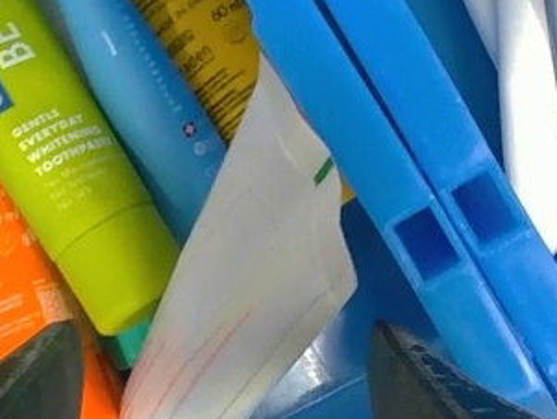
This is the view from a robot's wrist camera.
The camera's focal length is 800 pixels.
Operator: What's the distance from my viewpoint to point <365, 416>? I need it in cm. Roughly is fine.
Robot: Roughly 23 cm
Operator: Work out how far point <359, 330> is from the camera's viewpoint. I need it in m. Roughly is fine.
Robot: Roughly 0.25 m
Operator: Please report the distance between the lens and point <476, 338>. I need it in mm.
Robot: Roughly 134 mm
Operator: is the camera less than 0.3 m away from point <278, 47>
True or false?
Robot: True
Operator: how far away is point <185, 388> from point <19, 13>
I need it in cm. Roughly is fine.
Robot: Roughly 11 cm
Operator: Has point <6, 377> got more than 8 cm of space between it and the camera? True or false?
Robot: True
